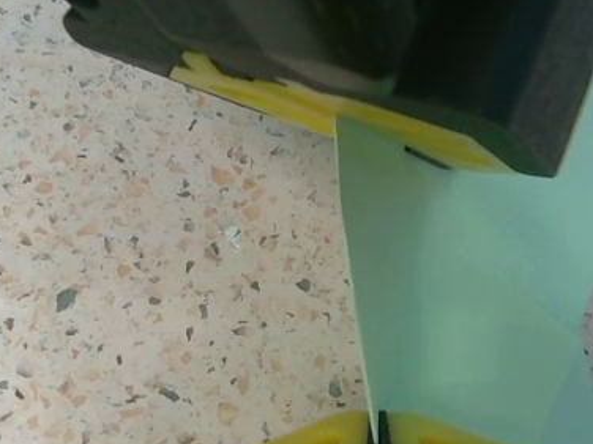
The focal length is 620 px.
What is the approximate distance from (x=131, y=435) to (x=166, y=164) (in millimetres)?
57

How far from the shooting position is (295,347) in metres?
0.134

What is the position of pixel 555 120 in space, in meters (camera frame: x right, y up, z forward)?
(0.027, 0.011, 0.061)

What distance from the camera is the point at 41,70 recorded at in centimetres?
14.3

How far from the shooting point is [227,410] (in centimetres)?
13.0

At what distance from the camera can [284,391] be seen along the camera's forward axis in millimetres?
132

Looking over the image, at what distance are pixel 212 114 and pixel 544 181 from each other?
0.082 m

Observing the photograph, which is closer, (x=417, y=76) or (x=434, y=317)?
(x=417, y=76)

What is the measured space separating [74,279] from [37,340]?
14 millimetres

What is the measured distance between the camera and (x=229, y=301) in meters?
0.135

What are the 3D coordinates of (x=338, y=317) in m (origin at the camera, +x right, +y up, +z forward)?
(0.009, -0.021, 0.136)

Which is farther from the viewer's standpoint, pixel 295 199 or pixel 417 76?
pixel 295 199

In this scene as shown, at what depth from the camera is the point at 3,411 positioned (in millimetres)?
126

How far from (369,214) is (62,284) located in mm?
67

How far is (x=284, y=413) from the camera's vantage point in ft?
0.428

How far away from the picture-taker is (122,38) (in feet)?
0.222

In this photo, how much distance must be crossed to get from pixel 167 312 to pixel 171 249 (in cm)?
1.3

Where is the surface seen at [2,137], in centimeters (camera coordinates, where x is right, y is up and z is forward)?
(-6.2, 1.8, 13.9)

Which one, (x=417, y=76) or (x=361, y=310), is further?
(x=361, y=310)

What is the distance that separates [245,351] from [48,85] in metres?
0.073

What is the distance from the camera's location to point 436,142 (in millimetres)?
76
